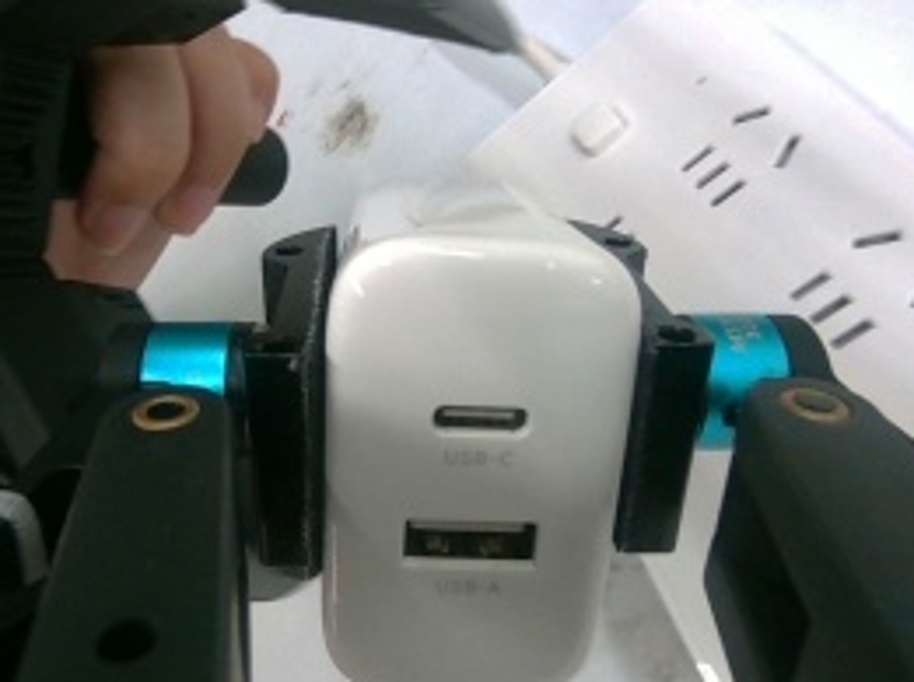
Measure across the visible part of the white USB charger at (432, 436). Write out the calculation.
Physical size ≈ 3.4 cm
Opposite edges: (325, 435), (626, 440)
Size in the image = √((626 - 325)² + (440 - 435)²) = 301 px
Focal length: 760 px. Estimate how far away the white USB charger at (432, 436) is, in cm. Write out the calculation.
Distance = focal length × physical size / size in the image = 760 × 3.4 / 301 = 8.6 cm
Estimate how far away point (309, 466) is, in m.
0.09
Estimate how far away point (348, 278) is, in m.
0.08
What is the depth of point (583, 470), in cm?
8.5
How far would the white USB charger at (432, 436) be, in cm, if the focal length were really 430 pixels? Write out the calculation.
Distance = focal length × physical size / size in the image = 430 × 3.4 / 301 = 4.9 cm
